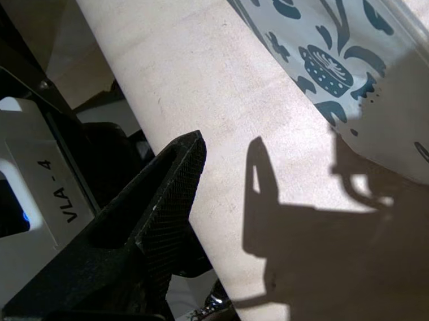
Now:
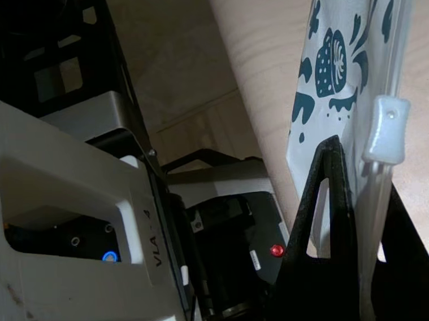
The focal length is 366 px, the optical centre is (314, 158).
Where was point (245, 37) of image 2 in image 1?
out of view
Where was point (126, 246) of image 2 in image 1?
[22, 210]
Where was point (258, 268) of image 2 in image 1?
hidden
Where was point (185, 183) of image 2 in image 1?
hidden
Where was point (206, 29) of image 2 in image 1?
out of view
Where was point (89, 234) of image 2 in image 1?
[0, 191]
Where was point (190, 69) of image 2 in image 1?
out of view
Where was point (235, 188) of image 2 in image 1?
hidden
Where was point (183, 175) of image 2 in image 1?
hidden
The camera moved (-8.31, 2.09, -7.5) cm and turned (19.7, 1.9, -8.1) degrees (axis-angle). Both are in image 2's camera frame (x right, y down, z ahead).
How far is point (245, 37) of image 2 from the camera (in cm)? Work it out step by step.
In image 1: out of view, so can't triangulate
Depth ≈ 31.2 cm
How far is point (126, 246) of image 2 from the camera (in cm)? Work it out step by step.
In image 1: (22, 210)
Lens distortion: small
Corrected for the turn = (22, 210) rotated by (-19.7, -1.9, 8.1) degrees = (-43, 303)
Shift in x = -43 − 126 = -169 px
Pixels from centre = -43 − 314 = -357 px
Depth = (focal length × move right − pixels from centre × move ahead) ÷ shift = (366 × (-8.31) − (-357) × (-7.5)) ÷ (-169) = (-3041.46 − 2677.5) ÷ (-169) = -5718.96 ÷ (-169) = 33.8 cm
